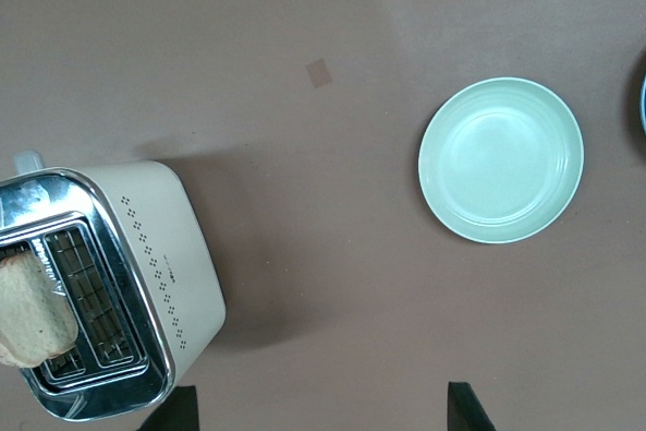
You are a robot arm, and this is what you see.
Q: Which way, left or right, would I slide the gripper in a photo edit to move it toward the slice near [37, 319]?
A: Left.
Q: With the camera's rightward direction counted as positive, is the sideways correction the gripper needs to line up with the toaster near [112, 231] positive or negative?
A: Negative.
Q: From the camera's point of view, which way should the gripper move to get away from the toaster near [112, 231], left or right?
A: Right.
